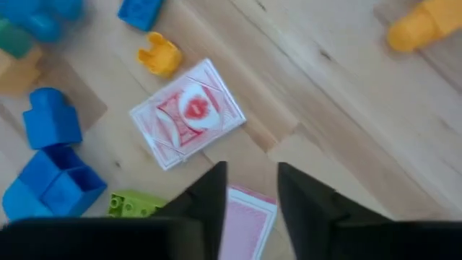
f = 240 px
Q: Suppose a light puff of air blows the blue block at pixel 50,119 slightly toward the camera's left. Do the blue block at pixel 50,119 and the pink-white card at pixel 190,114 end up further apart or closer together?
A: further apart
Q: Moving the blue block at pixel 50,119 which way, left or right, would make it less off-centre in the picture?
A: right
